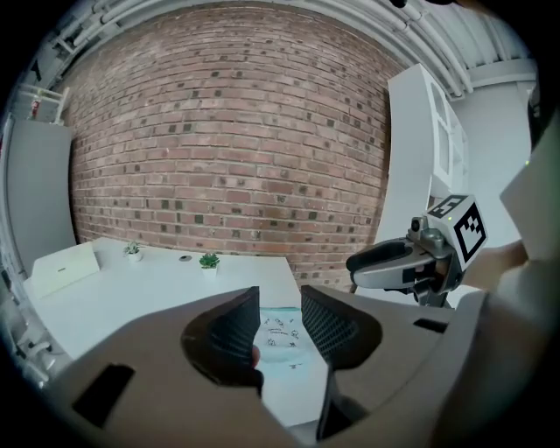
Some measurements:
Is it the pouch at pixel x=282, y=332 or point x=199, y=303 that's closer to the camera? Point x=199, y=303, it seems.
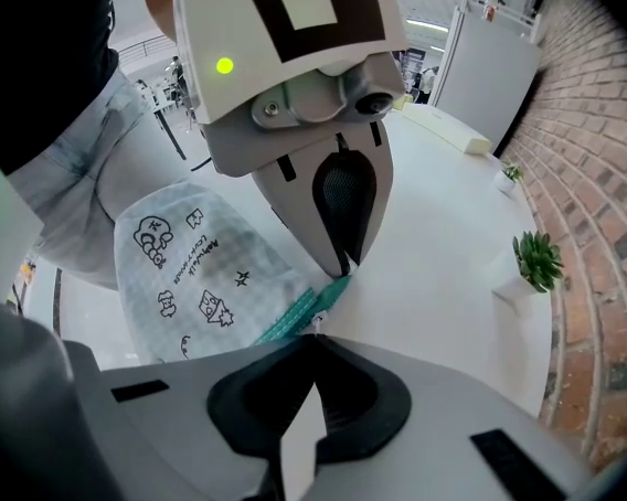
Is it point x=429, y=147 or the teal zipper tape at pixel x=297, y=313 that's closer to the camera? The teal zipper tape at pixel x=297, y=313, it seems.
